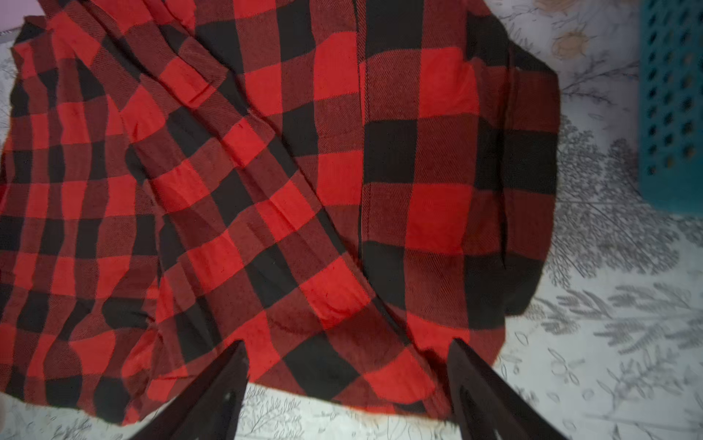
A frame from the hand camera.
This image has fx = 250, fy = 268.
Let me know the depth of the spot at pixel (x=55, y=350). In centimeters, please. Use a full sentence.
Seen from the camera, the spot at pixel (x=55, y=350) lies at a depth of 25.8 cm.
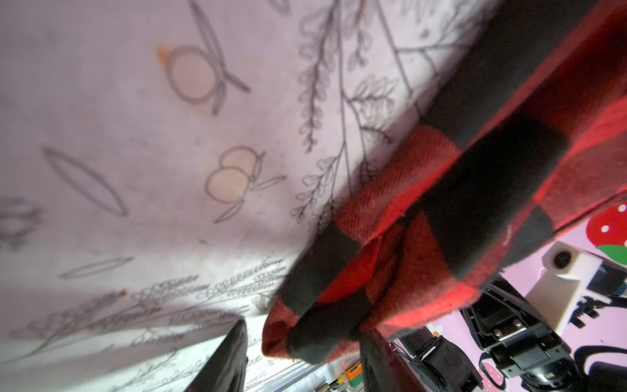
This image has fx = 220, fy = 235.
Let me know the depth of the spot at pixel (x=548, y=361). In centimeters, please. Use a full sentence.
Seen from the camera, the spot at pixel (x=548, y=361) lies at a depth of 20.7 cm.
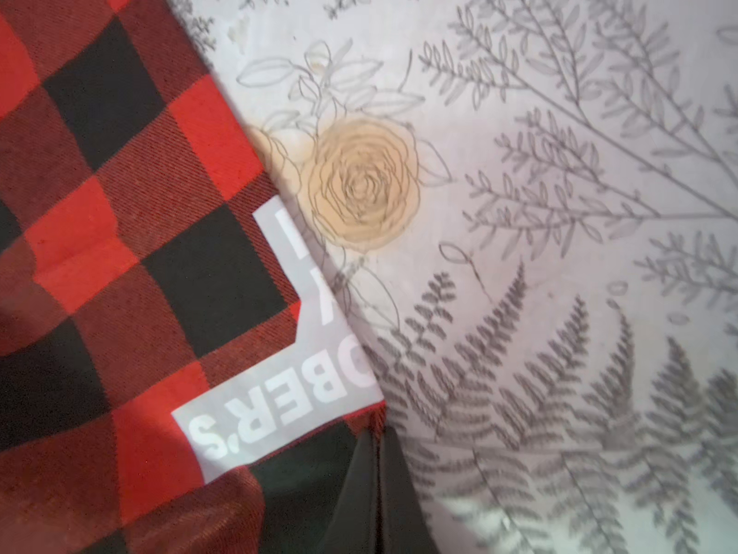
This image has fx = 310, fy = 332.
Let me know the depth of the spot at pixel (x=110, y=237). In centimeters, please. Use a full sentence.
Seen from the camera, the spot at pixel (x=110, y=237) lies at a depth of 11.6 cm.
